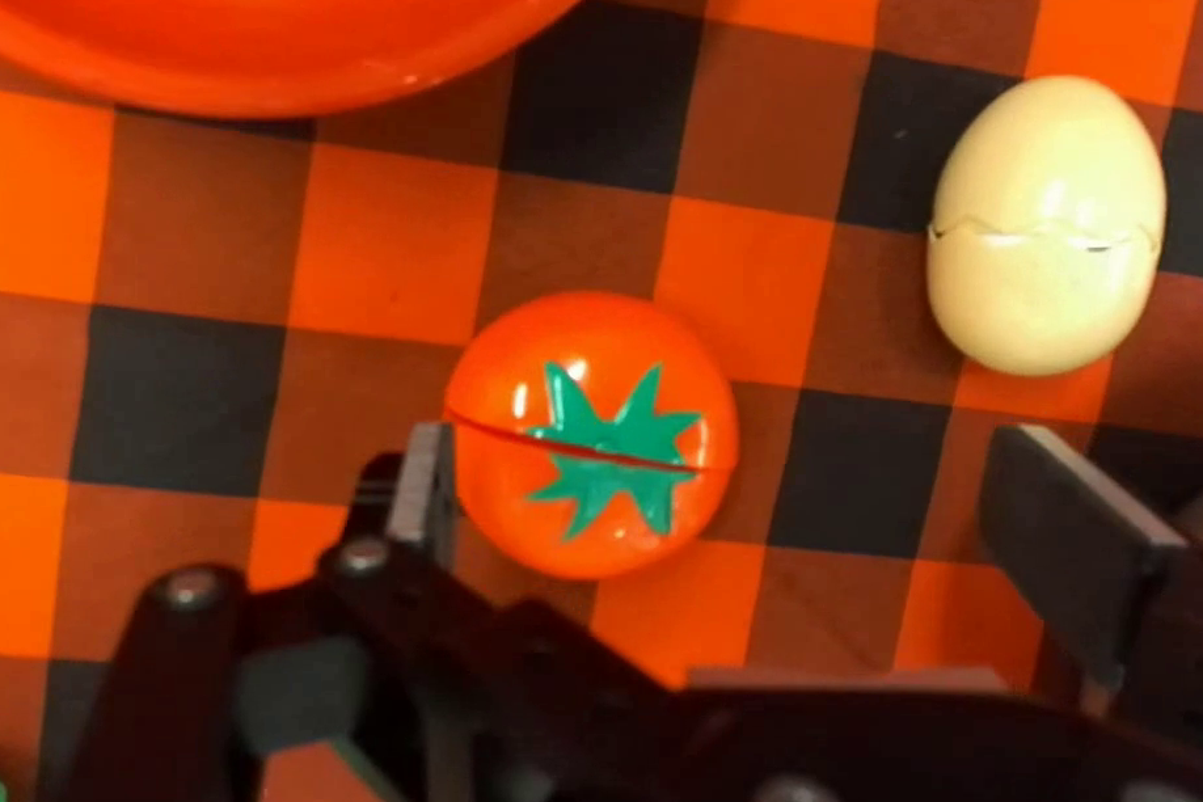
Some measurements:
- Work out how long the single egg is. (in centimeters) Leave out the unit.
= 6.3
